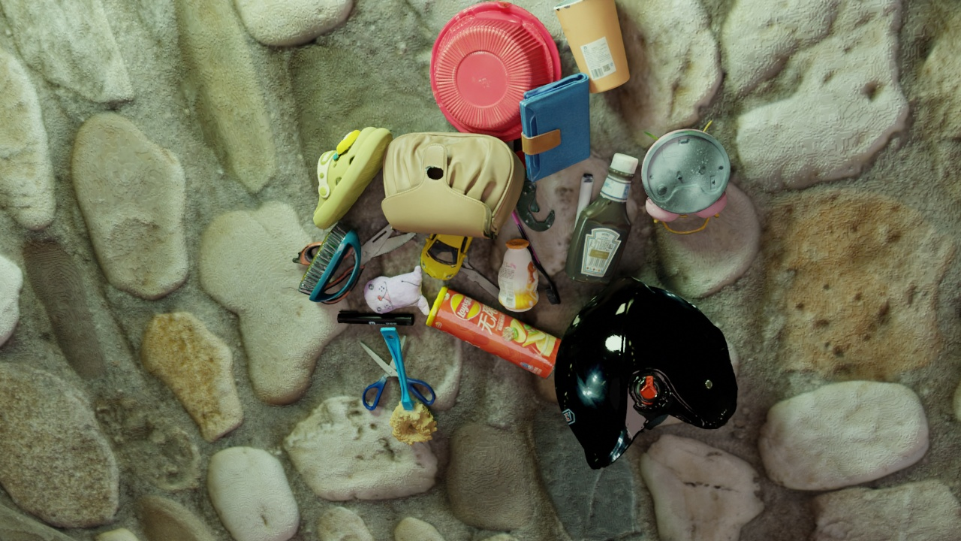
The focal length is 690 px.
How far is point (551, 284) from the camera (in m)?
1.066
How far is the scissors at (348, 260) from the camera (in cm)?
112.1
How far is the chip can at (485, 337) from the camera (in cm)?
110.4
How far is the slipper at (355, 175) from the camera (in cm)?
103.3
